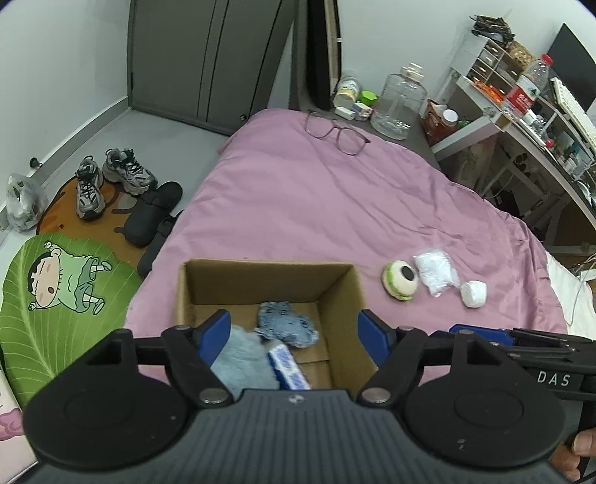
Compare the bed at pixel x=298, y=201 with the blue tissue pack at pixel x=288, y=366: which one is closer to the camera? the blue tissue pack
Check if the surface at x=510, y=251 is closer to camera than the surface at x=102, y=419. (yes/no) no
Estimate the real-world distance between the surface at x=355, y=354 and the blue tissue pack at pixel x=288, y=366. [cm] about 6.6 cm
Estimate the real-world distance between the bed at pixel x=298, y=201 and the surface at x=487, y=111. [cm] about 57.0 cm
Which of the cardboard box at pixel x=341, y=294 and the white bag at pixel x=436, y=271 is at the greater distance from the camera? the white bag
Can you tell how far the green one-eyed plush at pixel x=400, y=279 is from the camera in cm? about 36.1 cm
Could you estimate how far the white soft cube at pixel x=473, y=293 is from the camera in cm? about 37.5 cm
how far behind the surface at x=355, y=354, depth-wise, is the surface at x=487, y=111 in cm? about 27.2 cm
